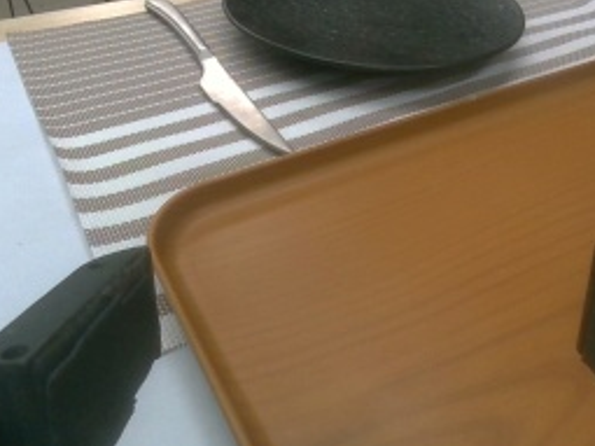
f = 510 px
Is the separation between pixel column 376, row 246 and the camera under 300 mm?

Yes.

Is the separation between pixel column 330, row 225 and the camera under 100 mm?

No.

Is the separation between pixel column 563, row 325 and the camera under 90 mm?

No.

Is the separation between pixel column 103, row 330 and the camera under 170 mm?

Yes.

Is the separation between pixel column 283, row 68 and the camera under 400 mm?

Yes.

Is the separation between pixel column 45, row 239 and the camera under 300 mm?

Yes.

